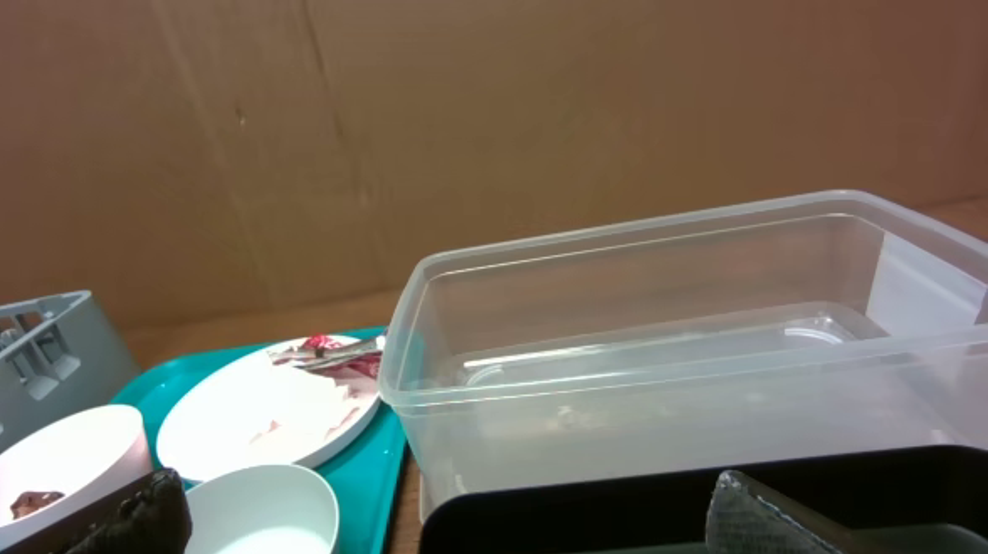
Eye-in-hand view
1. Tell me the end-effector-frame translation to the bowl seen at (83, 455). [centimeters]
Left by 28.3 centimeters / down by 21.3 centimeters / forward by 25.7 centimeters
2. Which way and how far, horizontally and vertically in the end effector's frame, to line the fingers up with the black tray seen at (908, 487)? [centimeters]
Right by 21.3 centimeters / down by 11.1 centimeters
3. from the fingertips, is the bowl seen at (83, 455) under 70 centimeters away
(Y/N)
Y
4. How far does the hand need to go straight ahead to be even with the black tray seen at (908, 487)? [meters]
Approximately 0.120 meters
